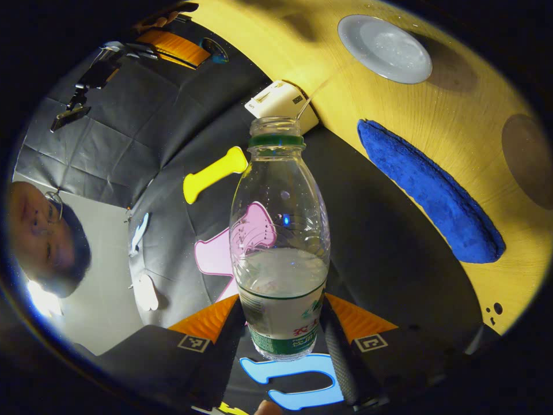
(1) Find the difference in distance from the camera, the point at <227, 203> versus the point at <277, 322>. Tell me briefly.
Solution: Looks like 469 millimeters.
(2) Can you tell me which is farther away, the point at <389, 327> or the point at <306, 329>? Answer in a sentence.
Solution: The point at <306, 329>, it's more distant.
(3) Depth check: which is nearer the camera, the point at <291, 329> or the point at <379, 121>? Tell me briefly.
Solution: Closer: the point at <291, 329>
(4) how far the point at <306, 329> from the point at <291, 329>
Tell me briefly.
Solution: 13 millimeters
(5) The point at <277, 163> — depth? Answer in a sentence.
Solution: The camera is 91 millimeters from the point at <277, 163>.
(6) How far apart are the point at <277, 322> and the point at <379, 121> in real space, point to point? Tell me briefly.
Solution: Close to 334 millimeters.
